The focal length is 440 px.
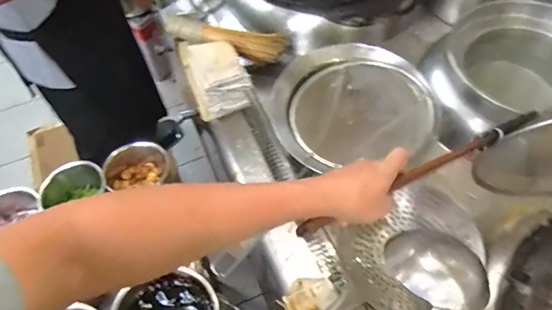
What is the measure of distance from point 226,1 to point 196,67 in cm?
33.9

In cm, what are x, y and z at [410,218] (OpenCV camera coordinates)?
(23.6, 11.1, 79.2)

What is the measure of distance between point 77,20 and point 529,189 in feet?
3.227

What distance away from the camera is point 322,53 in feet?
2.713

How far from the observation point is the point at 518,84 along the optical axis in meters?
0.981

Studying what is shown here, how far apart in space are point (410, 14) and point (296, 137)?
0.517m

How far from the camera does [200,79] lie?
87.6 cm

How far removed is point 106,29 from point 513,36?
940 millimetres

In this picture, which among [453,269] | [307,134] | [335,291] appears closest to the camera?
[453,269]

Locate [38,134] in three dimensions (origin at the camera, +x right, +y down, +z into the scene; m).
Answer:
(-0.967, -0.082, 1.756)

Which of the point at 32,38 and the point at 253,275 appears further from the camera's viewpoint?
the point at 253,275

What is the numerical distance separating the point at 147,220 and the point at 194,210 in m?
0.044

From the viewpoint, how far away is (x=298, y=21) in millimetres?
1118

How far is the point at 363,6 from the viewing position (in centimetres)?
102.2

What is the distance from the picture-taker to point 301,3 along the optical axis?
3.370ft

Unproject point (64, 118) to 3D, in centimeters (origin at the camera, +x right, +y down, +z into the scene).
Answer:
(-59.8, -10.4, 122.2)

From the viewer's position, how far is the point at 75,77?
3.694ft

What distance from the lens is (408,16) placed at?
41.90 inches

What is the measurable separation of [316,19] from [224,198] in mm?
822

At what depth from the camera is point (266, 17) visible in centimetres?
116.6

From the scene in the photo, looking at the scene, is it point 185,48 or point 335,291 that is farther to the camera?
point 185,48

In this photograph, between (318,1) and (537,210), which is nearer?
(537,210)

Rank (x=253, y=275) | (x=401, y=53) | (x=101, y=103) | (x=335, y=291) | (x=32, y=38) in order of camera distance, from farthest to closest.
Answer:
(x=253, y=275), (x=101, y=103), (x=401, y=53), (x=32, y=38), (x=335, y=291)
